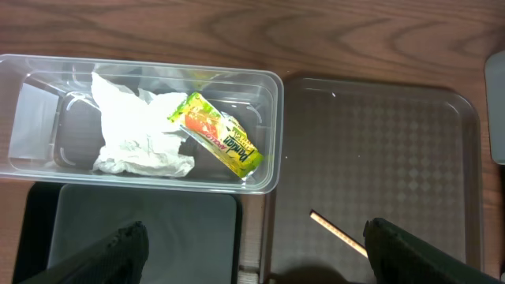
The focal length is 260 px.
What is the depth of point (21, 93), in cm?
30.8
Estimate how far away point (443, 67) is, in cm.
39.5
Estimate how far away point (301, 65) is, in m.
0.391
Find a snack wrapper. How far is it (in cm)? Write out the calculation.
Pixel: (215, 128)
Endpoints: (182, 103), (258, 164)
Apparent span = sqrt((258 - 182)^2 + (164 - 103)^2) = 97 px
Physical span: about 13.2 cm
Distance = focal length * physical span / apparent span = 260 * 13.2 / 97 = 35.4 cm
